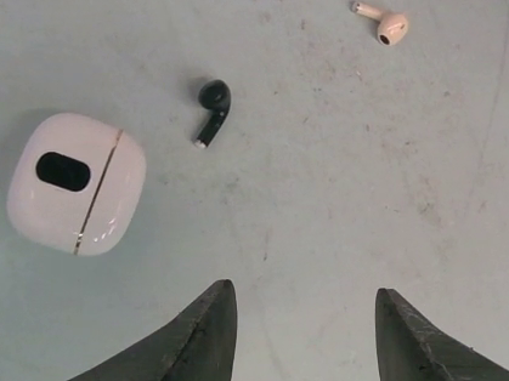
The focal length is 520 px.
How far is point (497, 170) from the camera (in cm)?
31.1
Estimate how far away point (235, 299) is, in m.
0.230
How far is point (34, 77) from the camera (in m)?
0.215
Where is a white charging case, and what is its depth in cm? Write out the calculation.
Position in the image: (79, 176)
Edges: (53, 248), (100, 122)
Size in pixels = √((100 − 53)² + (248 − 122)²) = 134 px
Actual size ≈ 5.2 cm
Depth = focal length × actual size / size in pixels = 520 × 5.2 / 134 = 20.2 cm
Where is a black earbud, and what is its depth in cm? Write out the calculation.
Position in the image: (214, 95)
Edges: (212, 140), (215, 81)
Size in pixels = √((215 − 212)² + (140 − 81)²) = 59 px
Actual size ≈ 2.7 cm
Depth = focal length × actual size / size in pixels = 520 × 2.7 / 59 = 23.8 cm
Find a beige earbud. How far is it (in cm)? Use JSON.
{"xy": [394, 24], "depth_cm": 27.9}
